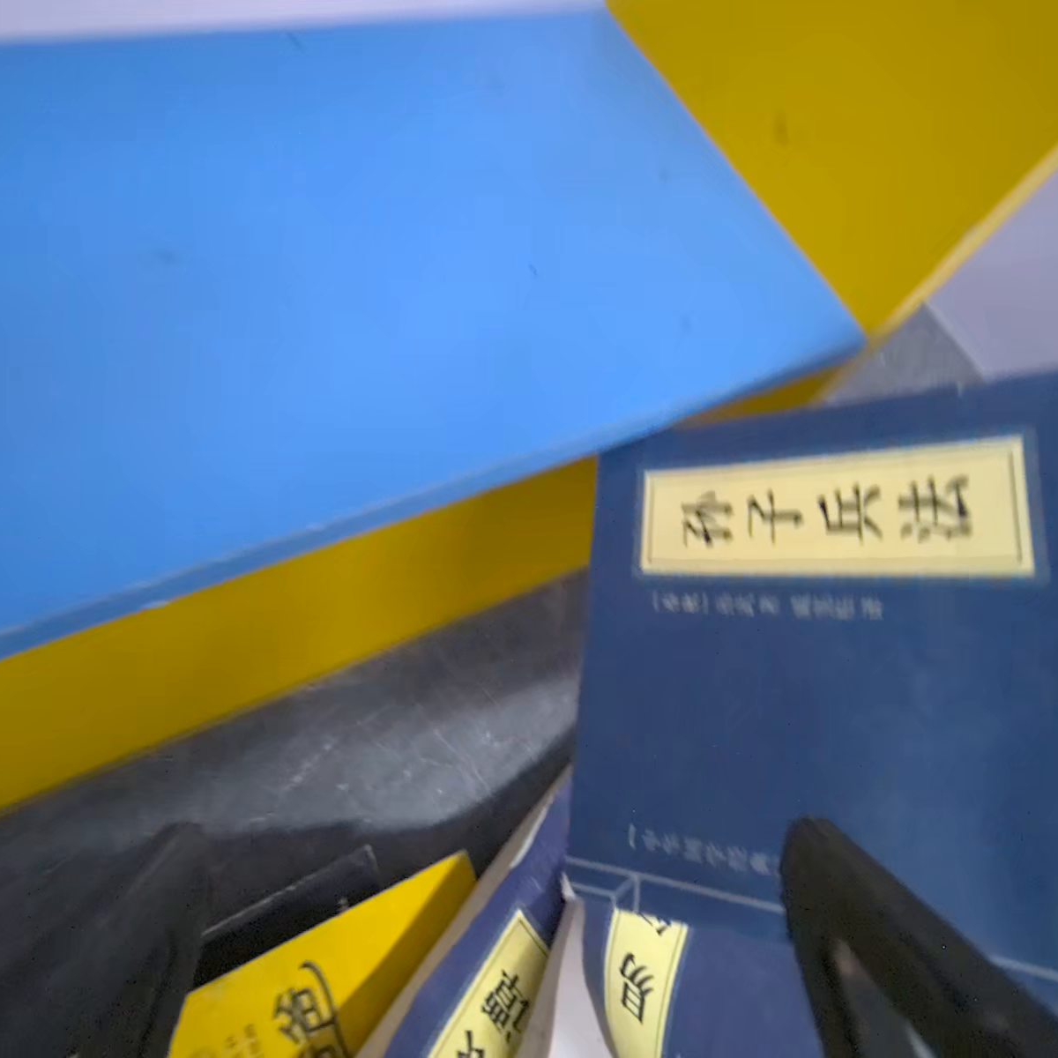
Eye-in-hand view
If a text caption were centered exactly between the yellow book at <301, 1004> and the dark book at <954, 622>, on which side of the caption would the yellow book at <301, 1004> be: right or left?
Answer: left
Would turning the camera left reduce the error in centring the yellow book at <301, 1004>?
Answer: yes
If the gripper ignored the item closer to the image's top edge, which of the yellow book at <301, 1004> or the dark book at <954, 622> would it pick?
Answer: the yellow book
